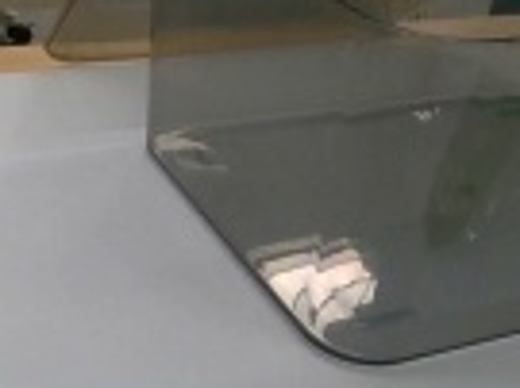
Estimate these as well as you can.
Guess how far the box at column 506, row 121 is from the lens.
A: 0.21 meters
B: 0.08 meters
C: 0.05 meters
D: 0.13 meters
-> A
Does the gap between the lens and the spot at column 9, row 59 exceed 0.9 meters?
A: No
B: Yes
-> A
How much distance lies between the box at column 506, row 121 and the spot at column 248, row 186, point to point?
A: 0.09 meters
B: 0.17 meters
-> A
Compute the depth of the spot at column 413, row 136 in camera coordinates.
A: 0.21 meters
B: 0.33 meters
C: 0.13 meters
D: 0.51 meters
-> A
The spot at column 217, row 82 — depth?
A: 0.28 meters
B: 0.41 meters
-> A
How far away does the spot at column 248, row 186 sit from the point where this was shot?
A: 0.04 meters
B: 0.08 meters
C: 0.14 meters
D: 0.27 meters
-> D
Would you say the spot at column 260, row 309 sits under 0.2 meters away from the camera?
A: Yes
B: No
-> B
Work out how far the spot at column 452, row 347 is from the camera's viewpoint.
A: 0.26 meters
B: 0.13 meters
-> A
